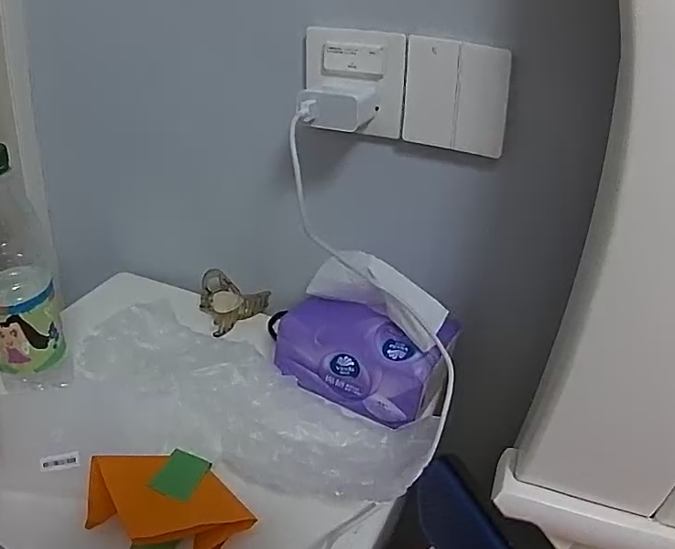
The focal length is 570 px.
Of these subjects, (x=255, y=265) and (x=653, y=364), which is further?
(x=255, y=265)

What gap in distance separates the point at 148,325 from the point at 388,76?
0.317 m

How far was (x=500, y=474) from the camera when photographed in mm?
383

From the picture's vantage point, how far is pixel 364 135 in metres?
0.473

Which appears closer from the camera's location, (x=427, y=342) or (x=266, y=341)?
(x=427, y=342)

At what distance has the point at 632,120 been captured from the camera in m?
0.258

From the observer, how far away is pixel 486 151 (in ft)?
1.435

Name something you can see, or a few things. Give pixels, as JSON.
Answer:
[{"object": "white charger cable", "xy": [450, 380]}]

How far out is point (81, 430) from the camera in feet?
1.266

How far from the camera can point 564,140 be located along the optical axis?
41.8cm

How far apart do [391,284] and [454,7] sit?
222 mm

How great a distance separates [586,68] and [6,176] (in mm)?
441

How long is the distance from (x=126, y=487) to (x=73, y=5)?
47.0 centimetres

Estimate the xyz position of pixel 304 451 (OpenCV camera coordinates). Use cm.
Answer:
(-2.1, 12.8, 39.8)

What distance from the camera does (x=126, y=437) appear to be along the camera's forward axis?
389mm

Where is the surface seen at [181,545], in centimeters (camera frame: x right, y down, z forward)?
(-9.4, 17.6, 32.5)

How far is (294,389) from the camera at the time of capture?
0.456 metres

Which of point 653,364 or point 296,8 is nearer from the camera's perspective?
point 653,364
